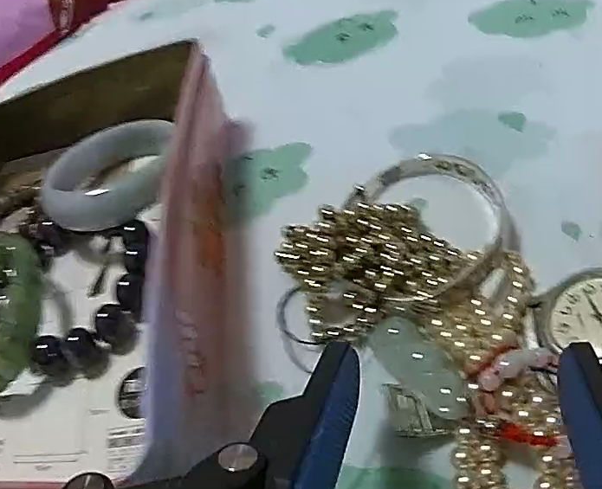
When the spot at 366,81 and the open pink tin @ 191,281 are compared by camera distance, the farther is the spot at 366,81.
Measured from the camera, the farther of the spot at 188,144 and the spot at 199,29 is the spot at 199,29.
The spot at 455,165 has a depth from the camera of 19.5 cm.
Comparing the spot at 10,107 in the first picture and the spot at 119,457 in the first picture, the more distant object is the spot at 10,107 in the first picture.
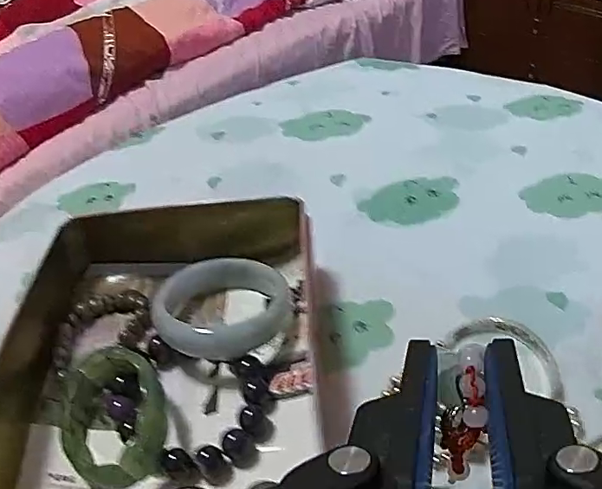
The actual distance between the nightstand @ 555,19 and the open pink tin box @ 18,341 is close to 157.7 cm.
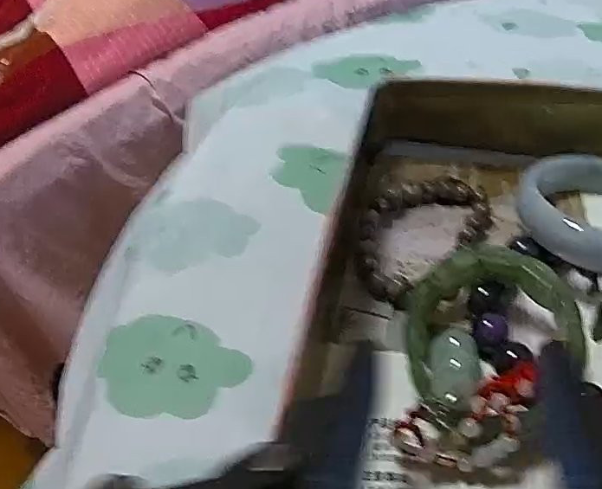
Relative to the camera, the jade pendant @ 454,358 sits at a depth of 15.4 cm.
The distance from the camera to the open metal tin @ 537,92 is 20.8 cm.
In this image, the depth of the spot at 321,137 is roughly 26.9 cm.
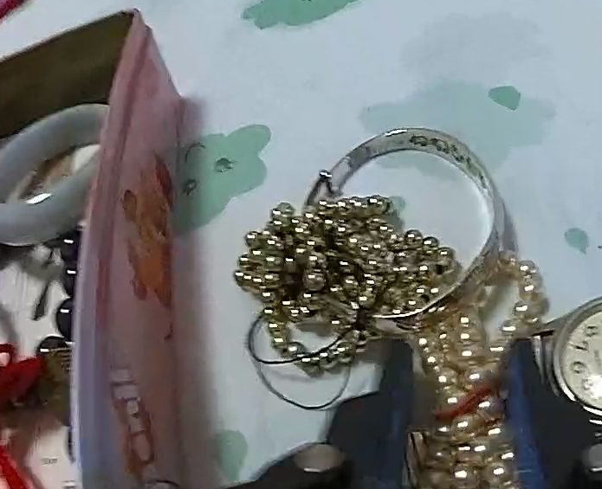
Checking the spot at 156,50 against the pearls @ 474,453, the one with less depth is the pearls @ 474,453.
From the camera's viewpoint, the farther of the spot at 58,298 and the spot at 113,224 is the spot at 58,298.
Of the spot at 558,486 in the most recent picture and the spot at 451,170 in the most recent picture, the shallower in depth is the spot at 558,486 in the most recent picture.
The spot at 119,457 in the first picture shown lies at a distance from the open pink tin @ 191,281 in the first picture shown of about 6.0 cm.
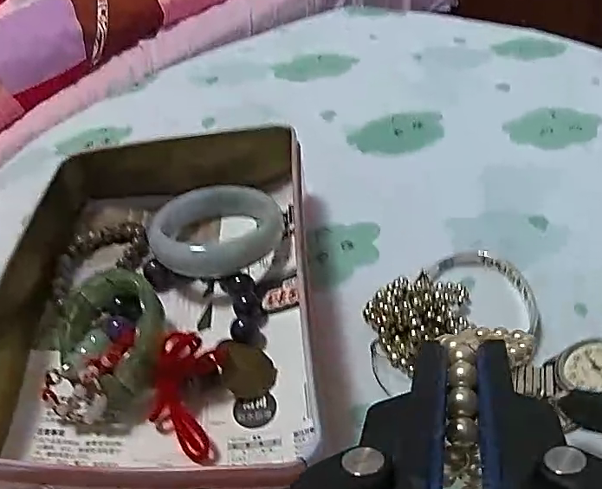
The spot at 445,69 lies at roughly 39.5 cm from the camera.
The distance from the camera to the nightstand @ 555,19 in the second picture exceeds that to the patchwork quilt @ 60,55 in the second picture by 48.8 cm.
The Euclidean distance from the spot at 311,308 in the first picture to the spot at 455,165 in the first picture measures 7.9 cm.
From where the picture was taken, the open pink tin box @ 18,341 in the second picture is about 22.9 cm away.
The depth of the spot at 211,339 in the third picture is 19.4 cm.
